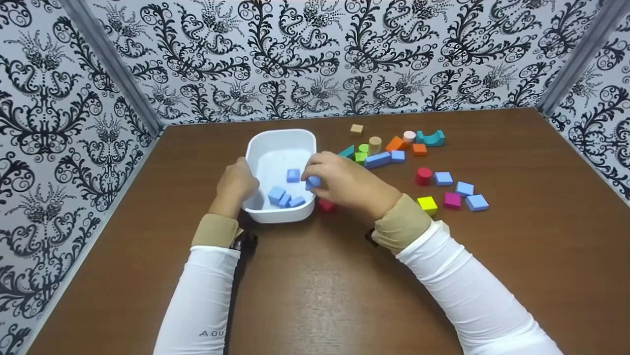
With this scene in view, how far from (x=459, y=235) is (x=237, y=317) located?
0.435m

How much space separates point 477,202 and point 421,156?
0.552ft

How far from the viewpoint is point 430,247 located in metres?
0.361

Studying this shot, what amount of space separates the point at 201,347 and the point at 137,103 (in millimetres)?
711

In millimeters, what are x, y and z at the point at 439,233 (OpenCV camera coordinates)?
(181, 83, 370)

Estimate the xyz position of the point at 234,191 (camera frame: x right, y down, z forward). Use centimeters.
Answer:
(-14.7, 3.1, 47.9)

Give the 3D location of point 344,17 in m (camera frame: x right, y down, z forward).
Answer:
(0.071, -0.356, 0.583)

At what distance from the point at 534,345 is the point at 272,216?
0.420m

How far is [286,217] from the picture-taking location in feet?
1.698

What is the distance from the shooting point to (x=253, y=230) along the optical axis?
0.527m

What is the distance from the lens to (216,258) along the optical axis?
1.350ft

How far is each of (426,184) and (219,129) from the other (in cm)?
63.6

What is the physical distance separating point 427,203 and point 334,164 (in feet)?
0.748

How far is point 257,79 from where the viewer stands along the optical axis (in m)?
0.714

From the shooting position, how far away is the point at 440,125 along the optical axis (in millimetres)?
728

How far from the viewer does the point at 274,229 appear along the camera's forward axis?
53.2 centimetres

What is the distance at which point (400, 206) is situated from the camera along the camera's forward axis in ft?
1.234

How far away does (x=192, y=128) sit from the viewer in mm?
827
